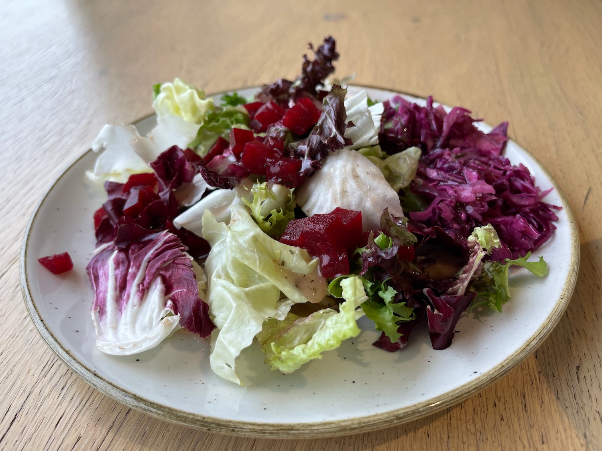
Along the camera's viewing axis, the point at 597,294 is 31.5 centimeters out.
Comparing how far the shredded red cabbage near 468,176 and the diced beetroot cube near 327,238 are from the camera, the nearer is the diced beetroot cube.
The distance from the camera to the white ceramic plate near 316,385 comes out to 26.6 centimeters.
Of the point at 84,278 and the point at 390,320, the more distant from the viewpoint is the point at 84,278.
